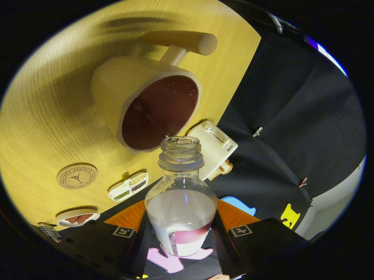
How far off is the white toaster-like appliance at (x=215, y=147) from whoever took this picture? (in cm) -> about 38.7 centimeters
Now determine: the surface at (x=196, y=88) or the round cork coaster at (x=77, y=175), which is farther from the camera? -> the round cork coaster at (x=77, y=175)
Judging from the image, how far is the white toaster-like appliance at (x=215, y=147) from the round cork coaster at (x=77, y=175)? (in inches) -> about 14.8 inches
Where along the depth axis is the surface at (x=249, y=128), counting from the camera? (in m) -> about 1.027 meters
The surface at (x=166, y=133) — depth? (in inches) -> about 5.4 inches
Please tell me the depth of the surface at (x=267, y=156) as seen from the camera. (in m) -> about 0.884 meters
